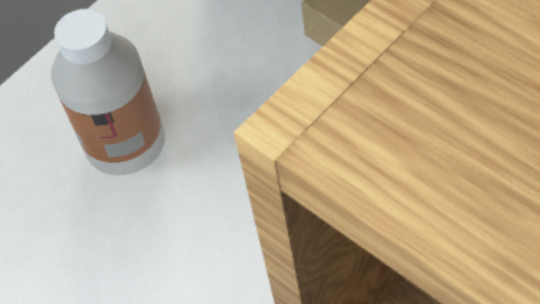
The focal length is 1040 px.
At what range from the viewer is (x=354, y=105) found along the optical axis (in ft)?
0.934

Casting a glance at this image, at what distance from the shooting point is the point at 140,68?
62.5 centimetres

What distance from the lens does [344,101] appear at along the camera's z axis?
28.6 centimetres

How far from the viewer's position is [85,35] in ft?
1.950

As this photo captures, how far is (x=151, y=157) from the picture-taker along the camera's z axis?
675 mm

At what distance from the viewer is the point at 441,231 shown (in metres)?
0.260

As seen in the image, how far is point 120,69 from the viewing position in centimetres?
61.1

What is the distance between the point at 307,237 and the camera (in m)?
0.322

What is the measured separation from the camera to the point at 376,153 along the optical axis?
27.5cm

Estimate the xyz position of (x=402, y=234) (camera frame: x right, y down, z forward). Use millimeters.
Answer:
(33, 21, 261)
